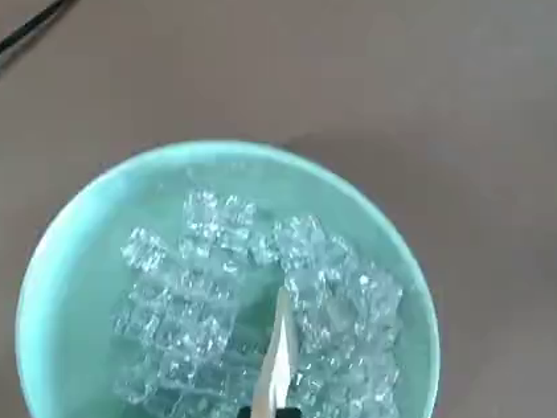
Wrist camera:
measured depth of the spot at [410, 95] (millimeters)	308
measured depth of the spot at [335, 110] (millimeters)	314
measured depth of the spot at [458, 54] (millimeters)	303
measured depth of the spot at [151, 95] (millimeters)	328
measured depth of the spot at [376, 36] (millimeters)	308
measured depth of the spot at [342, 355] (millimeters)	265
